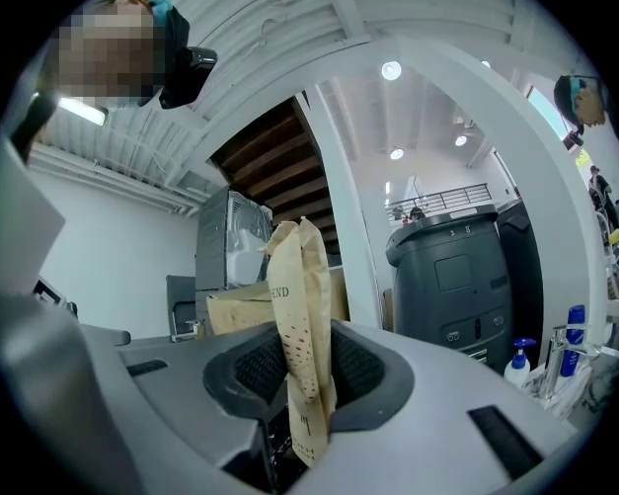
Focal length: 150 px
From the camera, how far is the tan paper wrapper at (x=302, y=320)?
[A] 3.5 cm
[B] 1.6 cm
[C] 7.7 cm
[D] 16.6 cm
C
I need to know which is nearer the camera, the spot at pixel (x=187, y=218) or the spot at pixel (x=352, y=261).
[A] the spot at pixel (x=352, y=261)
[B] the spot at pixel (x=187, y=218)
A
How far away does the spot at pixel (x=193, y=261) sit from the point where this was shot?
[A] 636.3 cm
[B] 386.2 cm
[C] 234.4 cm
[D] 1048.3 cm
C
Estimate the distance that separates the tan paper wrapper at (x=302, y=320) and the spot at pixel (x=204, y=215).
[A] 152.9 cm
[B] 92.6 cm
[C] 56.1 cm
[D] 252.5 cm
A
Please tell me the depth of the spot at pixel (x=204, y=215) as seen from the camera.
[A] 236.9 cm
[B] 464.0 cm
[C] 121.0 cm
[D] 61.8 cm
C
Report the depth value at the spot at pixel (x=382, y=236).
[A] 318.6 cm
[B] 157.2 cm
B
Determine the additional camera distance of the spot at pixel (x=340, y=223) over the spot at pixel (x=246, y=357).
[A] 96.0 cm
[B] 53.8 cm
B
